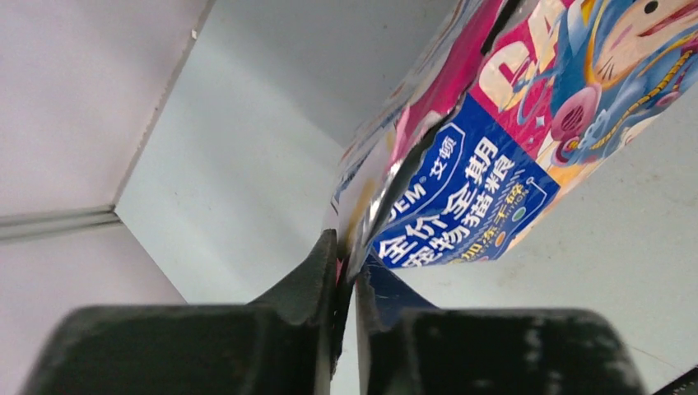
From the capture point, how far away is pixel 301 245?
0.488m

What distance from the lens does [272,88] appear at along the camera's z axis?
1.588ft

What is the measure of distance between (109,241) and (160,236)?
12.0 cm

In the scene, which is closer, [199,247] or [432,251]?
[432,251]

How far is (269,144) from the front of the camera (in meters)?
0.494

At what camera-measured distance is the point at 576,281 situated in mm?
357

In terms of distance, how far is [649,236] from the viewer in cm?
32.9

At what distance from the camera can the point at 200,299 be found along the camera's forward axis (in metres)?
0.579

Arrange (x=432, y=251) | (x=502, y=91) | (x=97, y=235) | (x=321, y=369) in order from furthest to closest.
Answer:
(x=97, y=235) > (x=432, y=251) > (x=502, y=91) > (x=321, y=369)

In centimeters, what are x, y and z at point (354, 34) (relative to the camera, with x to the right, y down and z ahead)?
(0.3, -20.0, 42.9)

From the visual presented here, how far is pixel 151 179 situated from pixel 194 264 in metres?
0.165

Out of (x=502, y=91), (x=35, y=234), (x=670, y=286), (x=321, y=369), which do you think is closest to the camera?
(x=321, y=369)

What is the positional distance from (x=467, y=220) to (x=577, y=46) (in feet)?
0.300

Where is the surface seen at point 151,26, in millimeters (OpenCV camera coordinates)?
(-281, -242, 494)

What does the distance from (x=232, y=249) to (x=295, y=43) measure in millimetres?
312

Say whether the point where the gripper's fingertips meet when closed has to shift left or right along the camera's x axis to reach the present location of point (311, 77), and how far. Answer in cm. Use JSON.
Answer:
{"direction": "left", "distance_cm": 4.9}

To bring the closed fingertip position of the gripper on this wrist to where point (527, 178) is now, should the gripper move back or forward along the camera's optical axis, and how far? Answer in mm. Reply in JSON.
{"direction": "forward", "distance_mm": 46}

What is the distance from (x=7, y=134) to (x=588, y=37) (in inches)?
24.66

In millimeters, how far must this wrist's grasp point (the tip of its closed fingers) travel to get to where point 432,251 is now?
66

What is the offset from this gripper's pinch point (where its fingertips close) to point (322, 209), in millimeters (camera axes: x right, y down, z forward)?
(-36, -3, 321)

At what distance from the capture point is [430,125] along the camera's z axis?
97mm

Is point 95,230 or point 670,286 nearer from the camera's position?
point 670,286

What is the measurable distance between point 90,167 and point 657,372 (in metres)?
0.794

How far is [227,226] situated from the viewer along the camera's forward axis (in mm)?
540

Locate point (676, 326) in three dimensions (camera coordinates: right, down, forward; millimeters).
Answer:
(303, 119, 328)

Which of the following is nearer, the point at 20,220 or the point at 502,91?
the point at 502,91

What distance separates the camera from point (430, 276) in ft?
1.371
